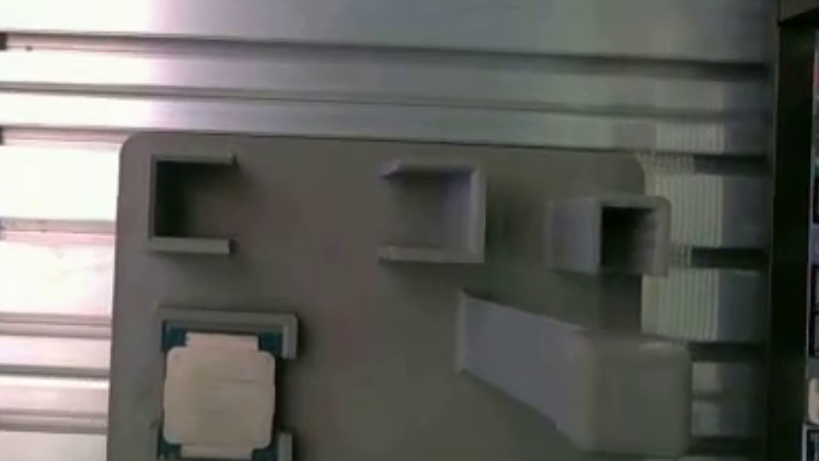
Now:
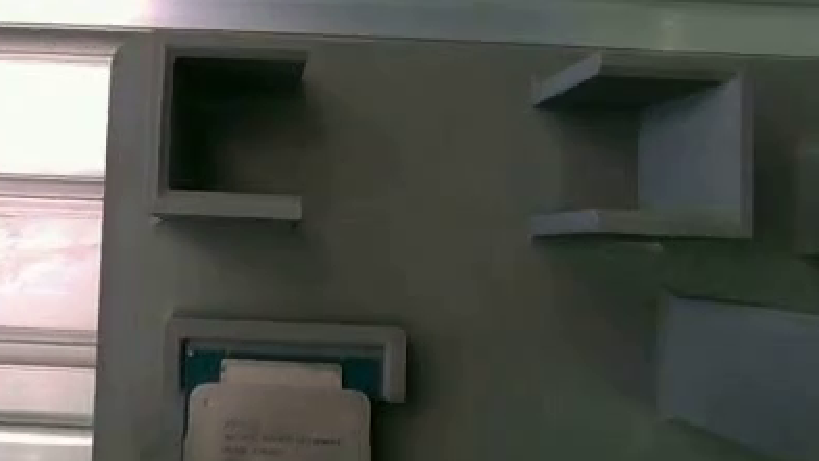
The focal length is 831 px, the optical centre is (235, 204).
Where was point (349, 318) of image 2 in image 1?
[265, 308]
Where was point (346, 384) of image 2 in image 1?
[261, 348]
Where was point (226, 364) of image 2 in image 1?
[189, 335]
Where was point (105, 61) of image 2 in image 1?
[116, 148]
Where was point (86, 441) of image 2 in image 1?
[105, 384]
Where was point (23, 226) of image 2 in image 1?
[65, 251]
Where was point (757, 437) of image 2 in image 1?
[488, 375]
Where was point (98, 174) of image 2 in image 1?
[111, 220]
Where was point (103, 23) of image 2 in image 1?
[115, 124]
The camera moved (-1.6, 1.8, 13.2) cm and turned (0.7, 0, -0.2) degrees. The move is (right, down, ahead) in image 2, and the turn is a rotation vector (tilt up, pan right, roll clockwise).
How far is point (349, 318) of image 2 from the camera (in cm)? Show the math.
In image 1: (265, 308)
Lens distortion: small
With the camera's turn undone = (265, 308) rotated by (-0.7, 0, 0.2) degrees = (265, 318)
Disparity in x = 265 − 349 = -84 px
Pixels from centre = 265 − 235 = 30 px
Depth = (focal length × move right − pixels from centre × move ahead) ÷ disparity = (831 × (-1.6) − 30 × 13.2) ÷ (-84) = (-1329.6 − 396) ÷ (-84) = -1725.6 ÷ (-84) = 20.5 cm
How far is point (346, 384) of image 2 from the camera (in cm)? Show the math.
In image 1: (261, 348)
Lens distortion: small
With the camera's turn undone = (261, 348) rotated by (-0.7, 0, 0.2) degrees = (261, 359)
Disparity in x = 261 − 346 = -85 px
Pixels from centre = 261 − 235 = 26 px
Depth = (focal length × move right − pixels from centre × move ahead) ÷ disparity = (831 × (-1.6) − 26 × 13.2) ÷ (-85) = (-1329.6 − 343.2) ÷ (-85) = -1672.8 ÷ (-85) = 19.7 cm
